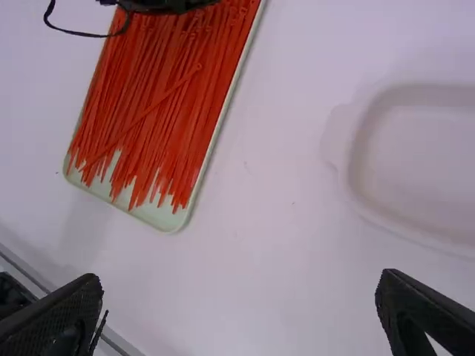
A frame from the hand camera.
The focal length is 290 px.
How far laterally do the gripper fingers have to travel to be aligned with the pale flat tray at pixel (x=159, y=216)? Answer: 4.3 inches left
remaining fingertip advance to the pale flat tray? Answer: 10.6 inches
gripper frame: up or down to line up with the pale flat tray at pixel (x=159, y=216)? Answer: down
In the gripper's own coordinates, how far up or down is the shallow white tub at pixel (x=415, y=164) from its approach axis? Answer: 1.4 inches down
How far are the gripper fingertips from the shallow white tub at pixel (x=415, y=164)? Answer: 10.4 inches
